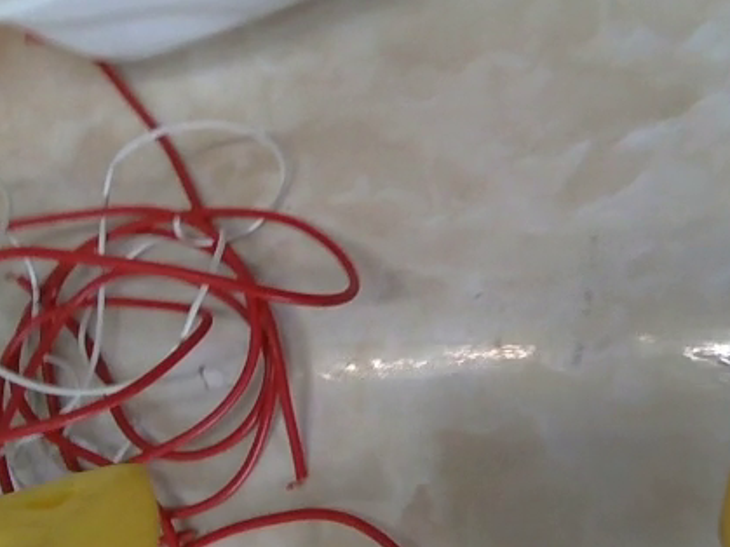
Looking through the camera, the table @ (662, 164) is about 19.0 cm away.
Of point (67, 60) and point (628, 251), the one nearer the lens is point (628, 251).
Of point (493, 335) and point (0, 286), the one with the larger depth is point (0, 286).
